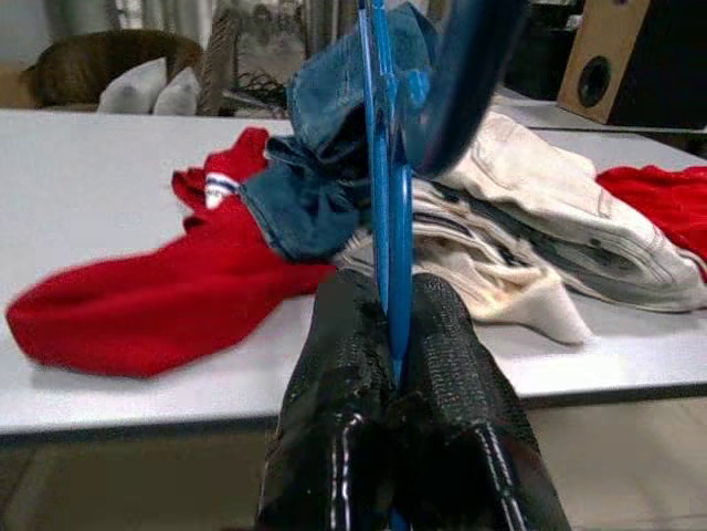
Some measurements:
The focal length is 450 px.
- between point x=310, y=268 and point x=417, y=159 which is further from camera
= point x=310, y=268
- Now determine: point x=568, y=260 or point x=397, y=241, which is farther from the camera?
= point x=568, y=260
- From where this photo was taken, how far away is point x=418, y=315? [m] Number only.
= 0.073
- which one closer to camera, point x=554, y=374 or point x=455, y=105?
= point x=455, y=105
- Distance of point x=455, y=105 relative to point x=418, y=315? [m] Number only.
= 0.034
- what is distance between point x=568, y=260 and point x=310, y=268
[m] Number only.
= 0.218
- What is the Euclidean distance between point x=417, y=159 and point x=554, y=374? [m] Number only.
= 0.276
